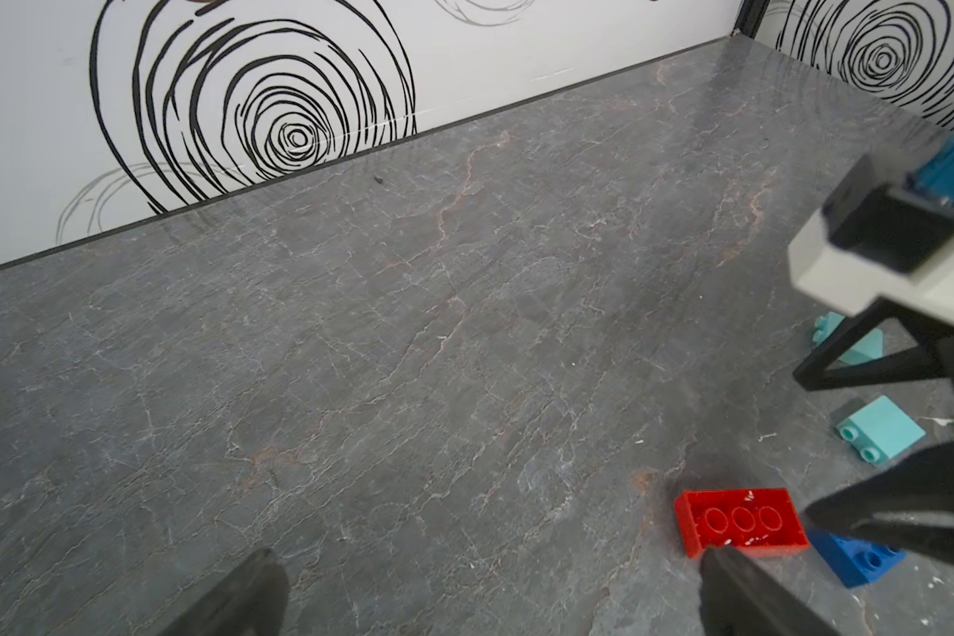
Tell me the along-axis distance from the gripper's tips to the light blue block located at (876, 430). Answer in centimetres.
The light blue block located at (876, 430) is 17.3 cm ahead.

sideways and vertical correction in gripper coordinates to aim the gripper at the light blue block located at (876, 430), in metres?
The alignment correction needed for the light blue block located at (876, 430) in the gripper frame is 0.262 m right and 0.114 m down.

